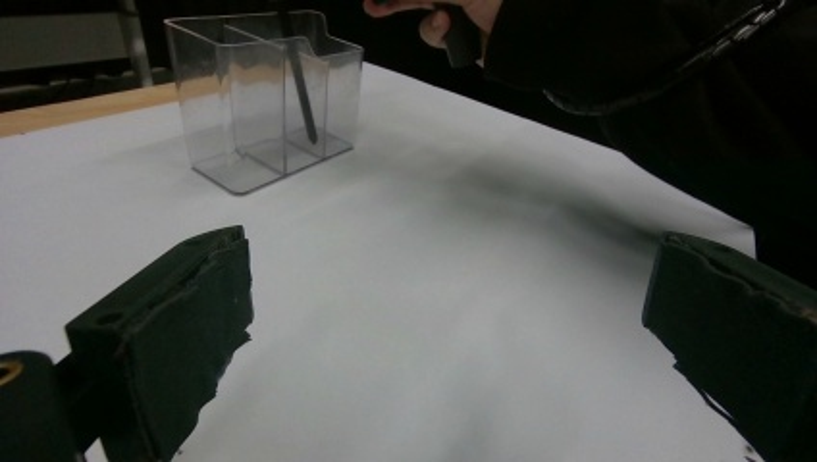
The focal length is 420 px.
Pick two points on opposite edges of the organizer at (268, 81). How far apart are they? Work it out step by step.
Actual span ≈ 13.1 cm
Opposite edges: (180, 107), (357, 98)
Apparent span = √((357 - 180)² + (107 - 98)²) = 177 px
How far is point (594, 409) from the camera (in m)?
0.200
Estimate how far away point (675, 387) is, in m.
0.217
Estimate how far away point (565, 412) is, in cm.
19.5
